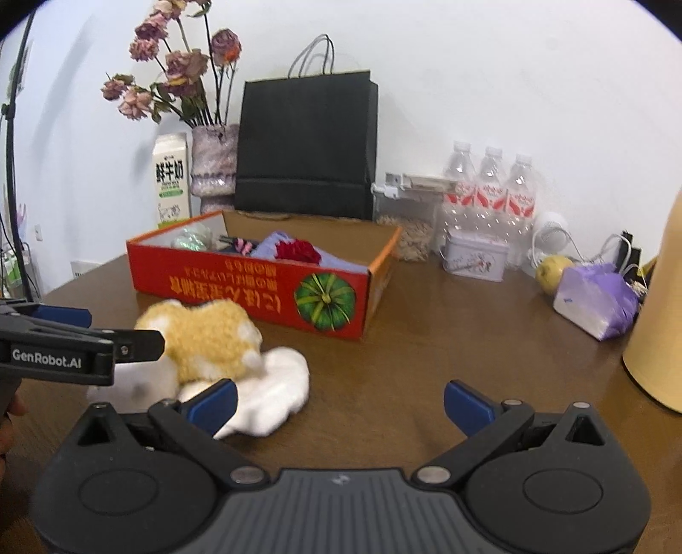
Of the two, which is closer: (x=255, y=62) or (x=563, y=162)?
(x=563, y=162)

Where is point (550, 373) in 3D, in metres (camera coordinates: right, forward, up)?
(0.207, 0.261, -0.066)

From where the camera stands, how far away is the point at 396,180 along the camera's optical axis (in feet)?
1.560

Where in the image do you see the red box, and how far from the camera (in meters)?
[256,286], 0.304 meters

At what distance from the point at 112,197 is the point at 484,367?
1.091 metres

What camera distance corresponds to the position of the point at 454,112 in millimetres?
497

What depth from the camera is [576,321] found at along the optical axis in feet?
1.151

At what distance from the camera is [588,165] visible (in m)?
0.450

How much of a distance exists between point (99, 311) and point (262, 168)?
1.225 feet

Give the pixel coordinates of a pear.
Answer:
[552, 273]

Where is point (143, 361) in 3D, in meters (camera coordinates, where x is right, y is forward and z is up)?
(-0.117, 0.158, -0.032)

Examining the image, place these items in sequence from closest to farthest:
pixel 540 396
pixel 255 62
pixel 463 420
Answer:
pixel 463 420, pixel 540 396, pixel 255 62

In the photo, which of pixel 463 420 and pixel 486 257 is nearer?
pixel 463 420

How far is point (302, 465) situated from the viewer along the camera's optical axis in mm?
172

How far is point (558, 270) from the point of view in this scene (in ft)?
1.314

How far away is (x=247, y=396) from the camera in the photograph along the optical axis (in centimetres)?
20.1

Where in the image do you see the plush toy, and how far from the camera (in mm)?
(205, 337), 198 mm

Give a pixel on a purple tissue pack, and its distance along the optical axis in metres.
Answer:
(597, 298), 0.316 metres

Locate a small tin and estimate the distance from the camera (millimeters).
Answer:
(475,258), 475 millimeters

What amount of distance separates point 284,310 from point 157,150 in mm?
487

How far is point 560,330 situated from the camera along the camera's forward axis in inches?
13.43

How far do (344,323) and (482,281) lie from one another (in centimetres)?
29.5
